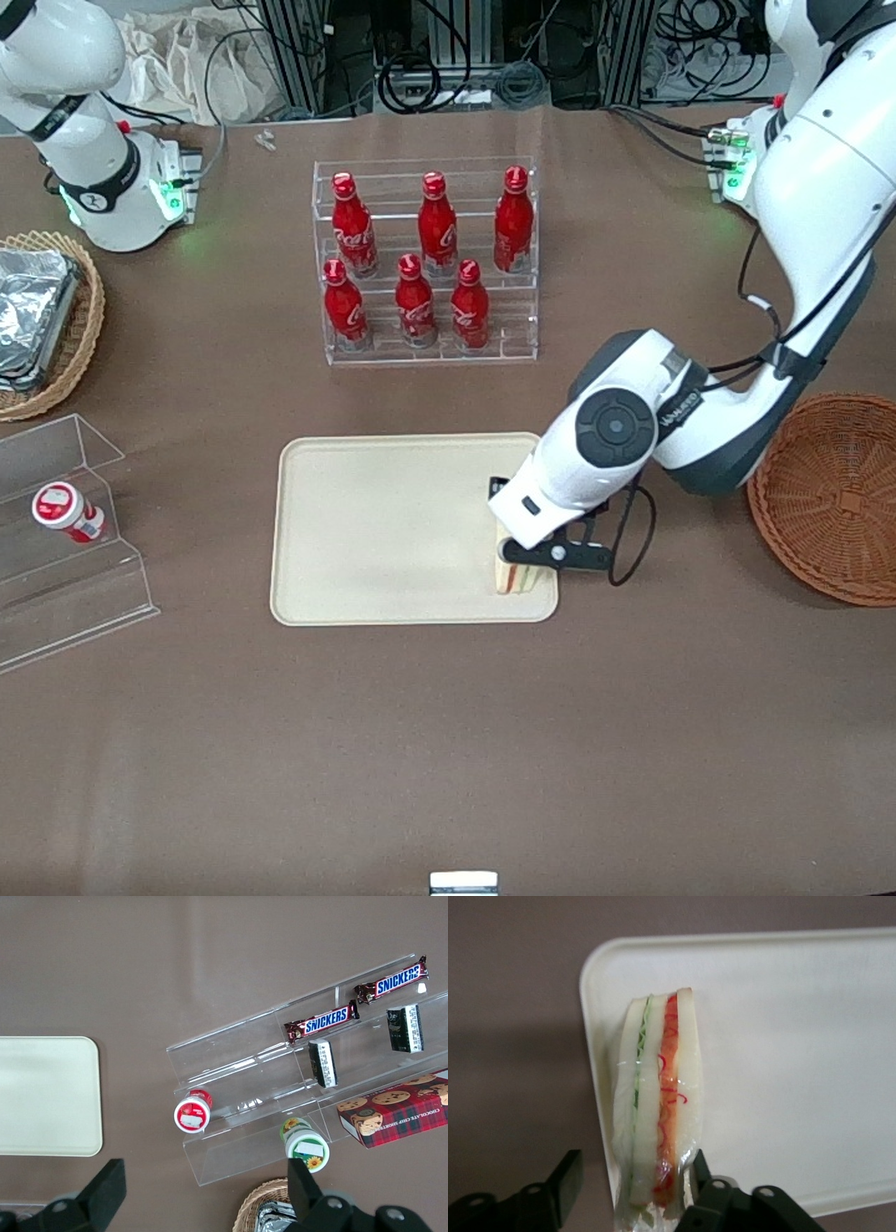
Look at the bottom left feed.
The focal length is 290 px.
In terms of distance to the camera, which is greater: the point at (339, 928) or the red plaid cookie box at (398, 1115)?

point at (339, 928)

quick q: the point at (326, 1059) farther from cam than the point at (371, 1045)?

no

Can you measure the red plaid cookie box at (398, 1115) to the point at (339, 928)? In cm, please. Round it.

37

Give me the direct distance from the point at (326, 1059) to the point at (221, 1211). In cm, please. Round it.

41

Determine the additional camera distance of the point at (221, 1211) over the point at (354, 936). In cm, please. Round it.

8

